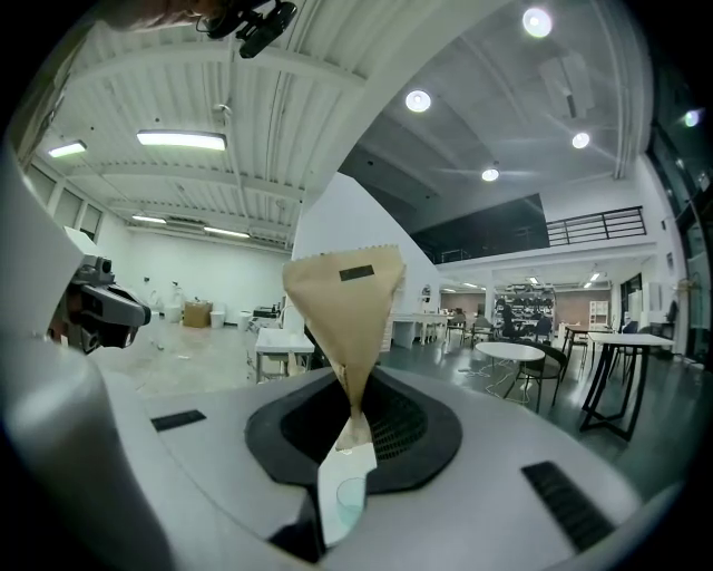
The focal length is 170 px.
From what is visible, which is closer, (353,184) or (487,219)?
(353,184)

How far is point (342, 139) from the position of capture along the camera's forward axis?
1301 mm

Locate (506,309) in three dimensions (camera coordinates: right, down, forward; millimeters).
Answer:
(4206, 744, 3906)

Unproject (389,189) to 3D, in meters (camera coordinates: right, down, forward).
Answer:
(1.351, -4.314, 7.035)

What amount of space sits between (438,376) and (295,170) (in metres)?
3.542

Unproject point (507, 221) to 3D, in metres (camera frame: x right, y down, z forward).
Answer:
(5.892, -2.483, 5.211)

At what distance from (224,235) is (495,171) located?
8.397 meters

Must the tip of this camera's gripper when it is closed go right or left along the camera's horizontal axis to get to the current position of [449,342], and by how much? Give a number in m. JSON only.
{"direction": "right", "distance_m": 2.524}

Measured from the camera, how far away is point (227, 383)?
1645 millimetres

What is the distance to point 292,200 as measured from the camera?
8.135ft

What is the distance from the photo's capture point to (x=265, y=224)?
12.276 feet

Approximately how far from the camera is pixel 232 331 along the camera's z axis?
12.994 feet

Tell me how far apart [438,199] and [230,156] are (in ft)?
26.072

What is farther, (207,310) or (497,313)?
(497,313)

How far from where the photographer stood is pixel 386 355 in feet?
9.620

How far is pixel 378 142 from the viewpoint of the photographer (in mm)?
4704

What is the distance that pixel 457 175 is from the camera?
5601 mm

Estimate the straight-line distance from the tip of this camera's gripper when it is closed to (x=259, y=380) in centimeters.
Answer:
152.3

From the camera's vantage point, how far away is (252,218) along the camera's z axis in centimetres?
358.1

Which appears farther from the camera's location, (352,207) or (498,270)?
(498,270)

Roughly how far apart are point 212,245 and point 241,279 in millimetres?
1463

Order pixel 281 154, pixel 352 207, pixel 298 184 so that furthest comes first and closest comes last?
pixel 352 207 → pixel 298 184 → pixel 281 154

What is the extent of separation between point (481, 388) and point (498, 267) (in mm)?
4892

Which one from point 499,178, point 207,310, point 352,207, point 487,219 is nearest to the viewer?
point 352,207

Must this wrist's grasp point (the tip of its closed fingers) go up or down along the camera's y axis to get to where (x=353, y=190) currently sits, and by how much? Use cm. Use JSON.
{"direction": "up", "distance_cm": 215.0}

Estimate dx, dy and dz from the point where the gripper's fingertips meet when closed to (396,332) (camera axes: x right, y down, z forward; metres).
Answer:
(0.850, 1.093, 3.671)

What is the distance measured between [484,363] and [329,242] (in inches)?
142.87
